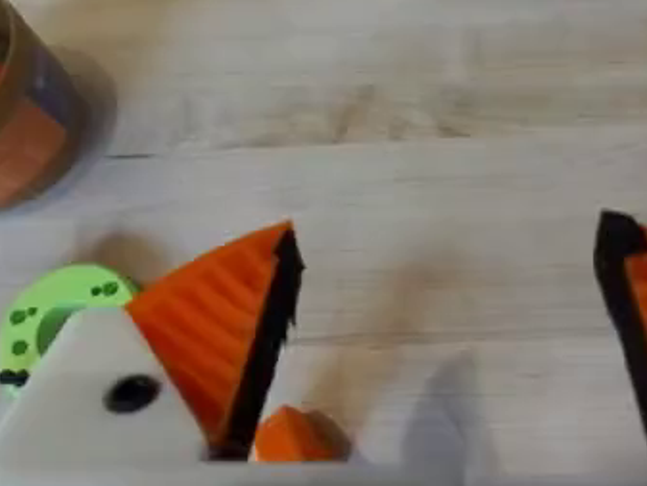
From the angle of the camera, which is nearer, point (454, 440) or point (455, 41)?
point (454, 440)

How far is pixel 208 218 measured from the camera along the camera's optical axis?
468 millimetres

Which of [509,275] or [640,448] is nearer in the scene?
[640,448]

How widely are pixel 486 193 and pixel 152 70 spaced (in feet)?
0.823

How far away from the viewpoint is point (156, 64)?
0.512 metres

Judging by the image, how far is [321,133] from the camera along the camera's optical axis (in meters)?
0.469

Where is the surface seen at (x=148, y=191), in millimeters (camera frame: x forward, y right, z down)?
(483, -112, -35)

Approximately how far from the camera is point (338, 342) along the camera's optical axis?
428mm

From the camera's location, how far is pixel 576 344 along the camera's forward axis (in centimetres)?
39.7

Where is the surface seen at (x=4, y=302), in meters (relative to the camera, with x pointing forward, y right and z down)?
(0.481, -0.197, 0.036)

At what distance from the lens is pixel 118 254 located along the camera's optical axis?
0.475 metres

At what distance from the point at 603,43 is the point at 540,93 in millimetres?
58

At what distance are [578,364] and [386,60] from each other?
23.6cm

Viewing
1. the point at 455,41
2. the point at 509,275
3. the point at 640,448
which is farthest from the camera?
the point at 455,41

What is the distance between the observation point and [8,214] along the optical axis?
50.0 centimetres

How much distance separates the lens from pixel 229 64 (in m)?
0.499

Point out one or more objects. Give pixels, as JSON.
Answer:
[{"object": "disc", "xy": [52, 323]}]

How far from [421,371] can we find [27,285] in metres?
0.256
